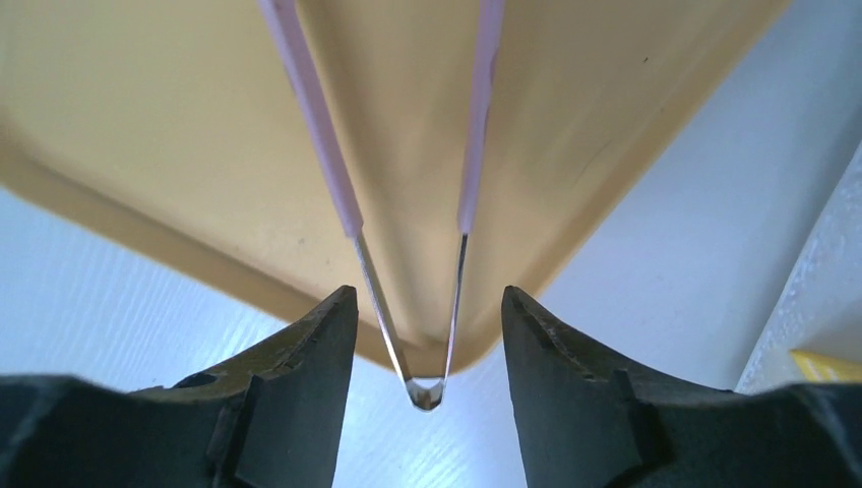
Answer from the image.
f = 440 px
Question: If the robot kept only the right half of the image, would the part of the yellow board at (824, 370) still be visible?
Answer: yes

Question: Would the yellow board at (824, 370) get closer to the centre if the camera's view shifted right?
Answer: yes

